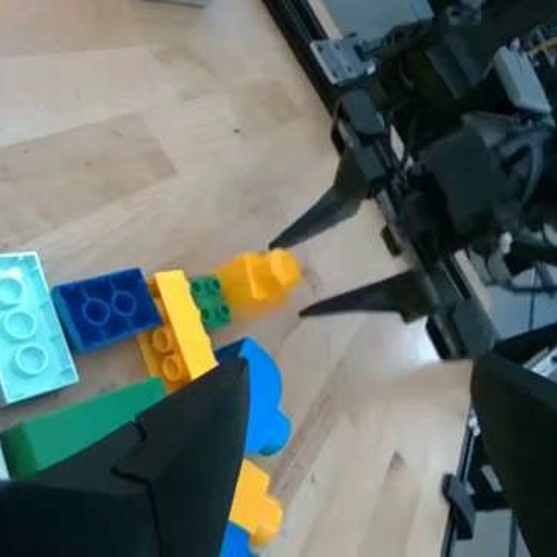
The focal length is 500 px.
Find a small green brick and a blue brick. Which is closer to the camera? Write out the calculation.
Small green brick: at (206, 287), depth ~ 29.2 cm
Blue brick: at (107, 308), depth ~ 23.8 cm
Comparison: 23.8 < 29.2
Closer: blue brick
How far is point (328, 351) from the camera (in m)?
0.404
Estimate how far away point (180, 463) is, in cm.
6.7
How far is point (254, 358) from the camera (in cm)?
29.0
